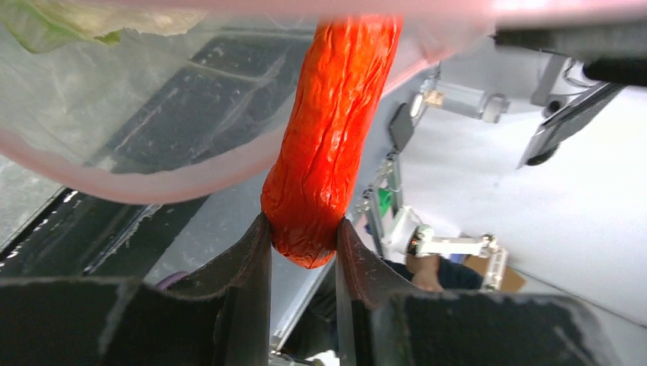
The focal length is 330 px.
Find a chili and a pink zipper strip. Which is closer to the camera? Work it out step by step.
Chili: at (336, 130), depth ≈ 10.7 cm
Pink zipper strip: at (114, 177), depth ≈ 28.1 cm
Depths: 10.7 < 28.1
Answer: chili
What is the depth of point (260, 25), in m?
0.35
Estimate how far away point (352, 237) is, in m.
0.11
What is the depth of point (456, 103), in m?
0.80
